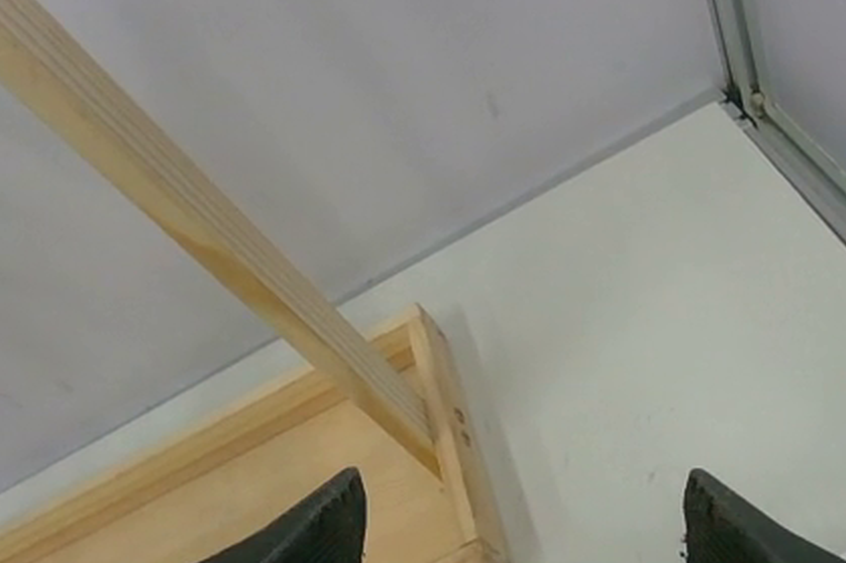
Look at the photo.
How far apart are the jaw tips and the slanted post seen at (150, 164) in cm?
Roughly 28.1 cm
